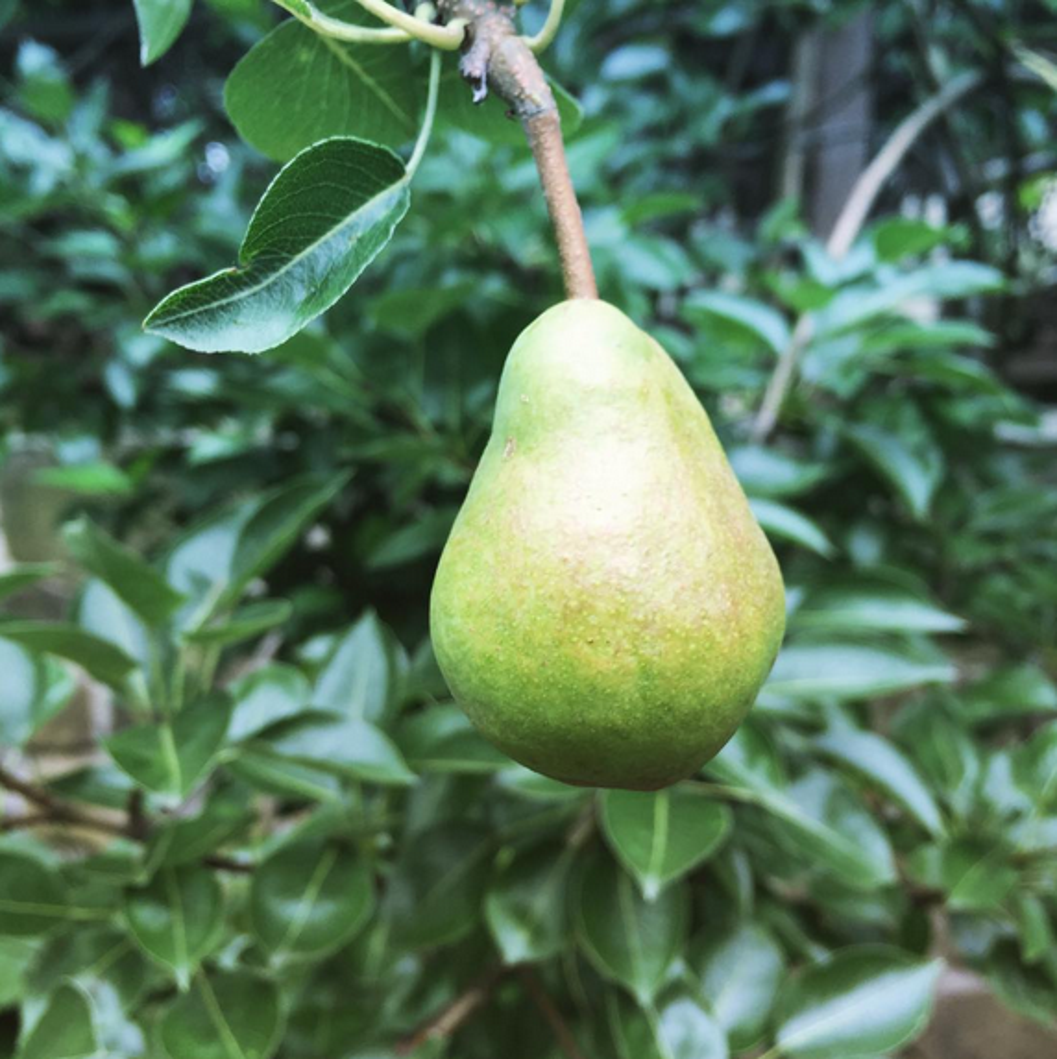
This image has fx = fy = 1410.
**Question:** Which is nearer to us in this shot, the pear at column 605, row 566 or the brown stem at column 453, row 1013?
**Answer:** pear

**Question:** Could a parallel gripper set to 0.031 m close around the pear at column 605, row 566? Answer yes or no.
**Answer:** No

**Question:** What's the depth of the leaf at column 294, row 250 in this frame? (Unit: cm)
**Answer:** 26.4

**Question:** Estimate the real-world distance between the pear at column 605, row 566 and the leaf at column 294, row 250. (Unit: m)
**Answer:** 0.083

